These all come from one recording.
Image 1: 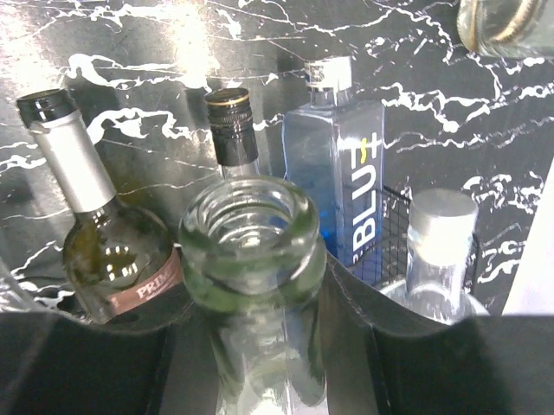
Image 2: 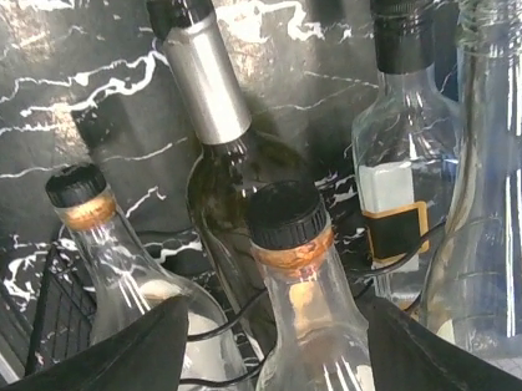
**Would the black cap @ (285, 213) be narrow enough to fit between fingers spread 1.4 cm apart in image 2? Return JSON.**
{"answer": false}

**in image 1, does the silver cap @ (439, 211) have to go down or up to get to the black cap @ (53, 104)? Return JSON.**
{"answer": "up"}

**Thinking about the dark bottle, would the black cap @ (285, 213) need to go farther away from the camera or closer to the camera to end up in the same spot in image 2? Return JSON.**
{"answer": "farther"}

